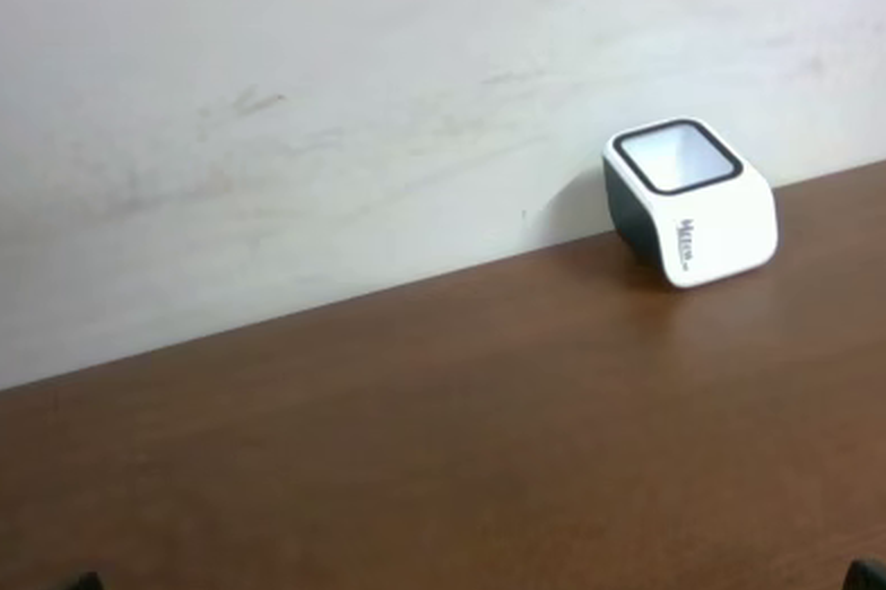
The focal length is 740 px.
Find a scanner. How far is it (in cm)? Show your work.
Position in the image: (692, 202)
Endpoints: (614, 222), (764, 179)
Apparent size = sqrt((764 - 614)^2 + (222 - 179)^2) = 156 px
True size: about 11.5 cm
Distance = focal length * true size / apparent size = 740 * 11.5 / 156 = 54.6 cm
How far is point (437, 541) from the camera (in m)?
0.358
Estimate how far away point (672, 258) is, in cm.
51.4
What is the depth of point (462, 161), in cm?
60.0
